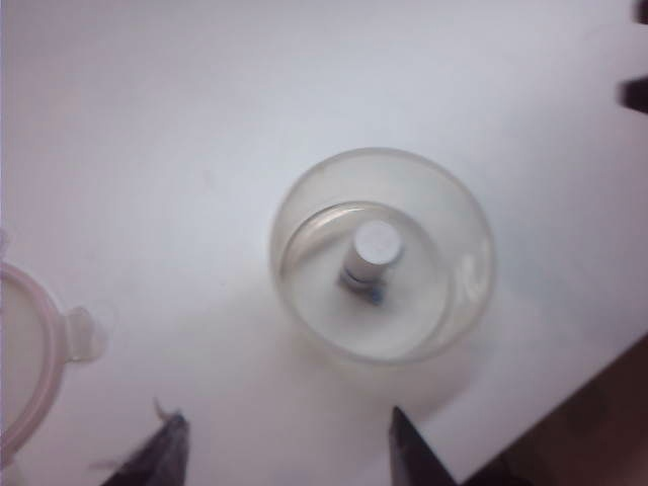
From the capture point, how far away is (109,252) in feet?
1.168

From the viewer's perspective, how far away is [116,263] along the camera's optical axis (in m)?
0.354

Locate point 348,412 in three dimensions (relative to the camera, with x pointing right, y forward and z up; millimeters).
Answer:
(12, 341, -125)

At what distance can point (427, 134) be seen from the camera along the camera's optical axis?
429 millimetres

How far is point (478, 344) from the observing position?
370 mm

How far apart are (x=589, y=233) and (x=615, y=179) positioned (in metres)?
0.067

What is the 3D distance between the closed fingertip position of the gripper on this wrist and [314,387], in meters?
0.258

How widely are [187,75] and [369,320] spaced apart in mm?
270

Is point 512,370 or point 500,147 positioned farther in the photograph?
point 500,147

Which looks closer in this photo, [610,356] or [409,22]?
[610,356]

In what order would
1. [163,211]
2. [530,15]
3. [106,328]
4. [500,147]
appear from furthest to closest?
[530,15] → [500,147] → [163,211] → [106,328]

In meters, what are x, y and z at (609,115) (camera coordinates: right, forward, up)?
(0.278, 0.464, 0.129)

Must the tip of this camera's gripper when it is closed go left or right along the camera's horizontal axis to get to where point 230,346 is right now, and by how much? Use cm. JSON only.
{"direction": "left", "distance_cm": 6.8}

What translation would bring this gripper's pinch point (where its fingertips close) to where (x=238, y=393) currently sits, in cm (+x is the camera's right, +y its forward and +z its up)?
(-5.9, 24.1, -7.1)

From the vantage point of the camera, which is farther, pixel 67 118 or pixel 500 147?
pixel 500 147

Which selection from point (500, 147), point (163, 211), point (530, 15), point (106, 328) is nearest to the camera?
point (106, 328)

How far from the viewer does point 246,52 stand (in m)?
0.431

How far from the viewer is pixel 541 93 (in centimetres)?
46.2

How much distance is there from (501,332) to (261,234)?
212 millimetres

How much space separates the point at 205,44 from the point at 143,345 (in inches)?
10.87

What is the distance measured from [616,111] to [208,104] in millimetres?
401

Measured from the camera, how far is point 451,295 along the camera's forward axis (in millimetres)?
380

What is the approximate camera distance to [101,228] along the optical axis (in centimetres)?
36.1

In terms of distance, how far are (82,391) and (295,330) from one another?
15.4 centimetres

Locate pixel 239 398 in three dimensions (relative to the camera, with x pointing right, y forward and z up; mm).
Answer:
(-68, 335, -112)

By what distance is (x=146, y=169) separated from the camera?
0.382 meters

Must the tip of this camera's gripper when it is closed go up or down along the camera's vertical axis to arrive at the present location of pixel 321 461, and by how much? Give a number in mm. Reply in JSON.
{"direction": "down", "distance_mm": 116}
